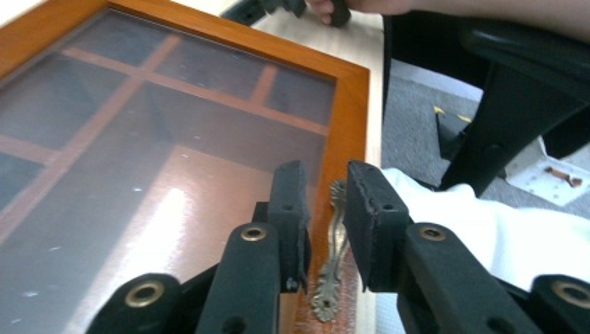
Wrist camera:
Identify the one closer to the camera: the point at [447, 160] or the point at [493, 142].
=> point at [493, 142]
What's the range from the camera to the point at [352, 38], in millimeters?
=> 365
Could you estimate how far the point at [543, 256] is from the camera, in millimeters?
=> 240
Estimate the camera's range to the point at [522, 146]. Answer in millimeters.
=> 380
